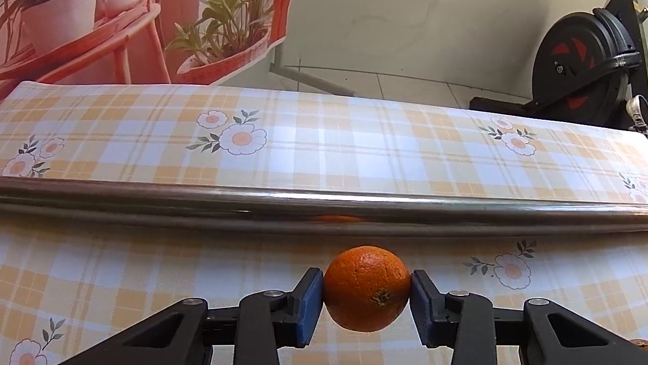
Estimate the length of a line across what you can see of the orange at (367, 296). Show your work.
True span ~ 3.6 cm
Edge pixels: (367, 246), (367, 332)
Span in pixels = 332 - 246 = 86 px
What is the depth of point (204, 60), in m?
0.757
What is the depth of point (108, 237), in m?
0.193
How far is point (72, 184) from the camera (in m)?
0.183
